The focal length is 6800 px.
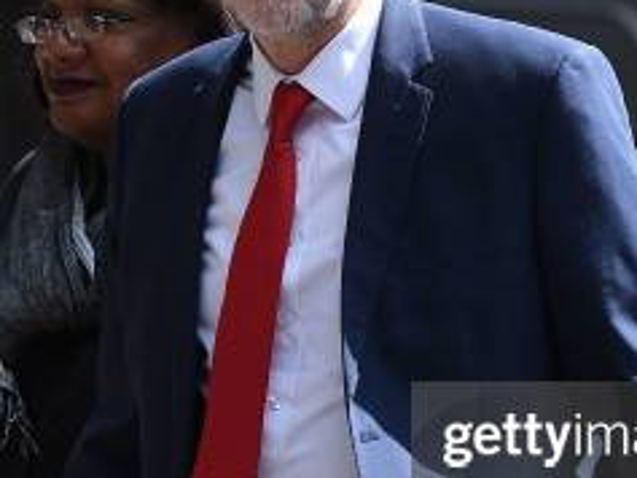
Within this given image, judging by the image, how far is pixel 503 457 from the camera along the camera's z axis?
7.44 meters

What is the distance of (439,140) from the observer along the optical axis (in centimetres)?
751

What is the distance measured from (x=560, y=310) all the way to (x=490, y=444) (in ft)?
0.54

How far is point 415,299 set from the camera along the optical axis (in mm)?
7431

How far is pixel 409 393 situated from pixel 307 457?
0.15 metres

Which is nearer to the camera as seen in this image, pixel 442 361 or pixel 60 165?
pixel 442 361

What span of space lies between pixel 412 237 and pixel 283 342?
0.65 feet

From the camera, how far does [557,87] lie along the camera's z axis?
24.5 ft

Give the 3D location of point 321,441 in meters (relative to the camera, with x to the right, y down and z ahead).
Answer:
(0.00, 0.22, 7.48)

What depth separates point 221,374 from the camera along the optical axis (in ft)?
24.8

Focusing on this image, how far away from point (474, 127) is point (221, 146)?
0.43 meters

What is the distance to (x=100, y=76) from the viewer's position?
28.4ft

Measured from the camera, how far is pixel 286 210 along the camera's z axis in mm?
7563

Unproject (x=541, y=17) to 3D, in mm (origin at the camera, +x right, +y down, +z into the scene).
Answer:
(762, -757, 23246)

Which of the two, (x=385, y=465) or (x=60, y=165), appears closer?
(x=385, y=465)

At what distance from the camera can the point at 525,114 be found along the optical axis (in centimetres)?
746

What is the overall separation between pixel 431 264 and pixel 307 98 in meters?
0.33

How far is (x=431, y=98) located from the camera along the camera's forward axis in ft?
24.8

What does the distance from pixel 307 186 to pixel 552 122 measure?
0.32 m

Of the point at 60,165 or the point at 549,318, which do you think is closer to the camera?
the point at 549,318

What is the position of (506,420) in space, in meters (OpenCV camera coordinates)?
(0.20, 0.20, 7.40)
